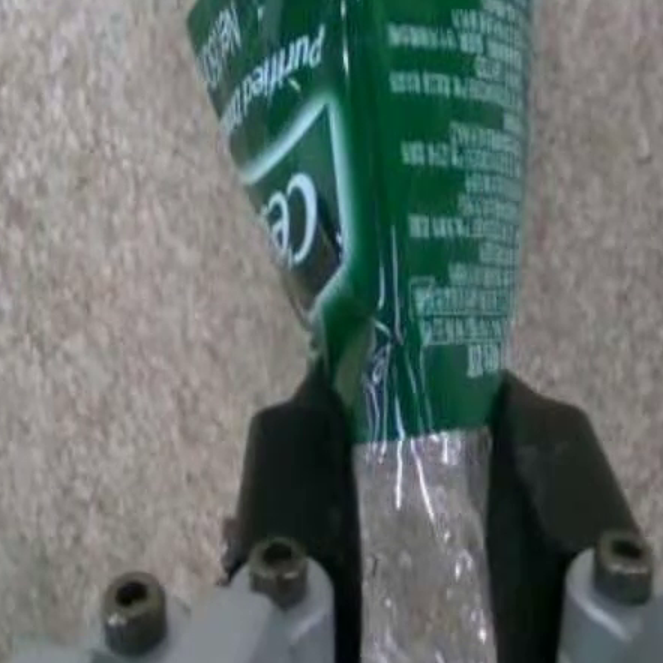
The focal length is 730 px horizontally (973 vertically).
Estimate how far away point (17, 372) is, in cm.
17.5
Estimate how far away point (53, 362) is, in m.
0.173
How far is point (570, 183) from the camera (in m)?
0.151
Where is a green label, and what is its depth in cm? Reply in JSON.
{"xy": [362, 27], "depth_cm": 9.9}
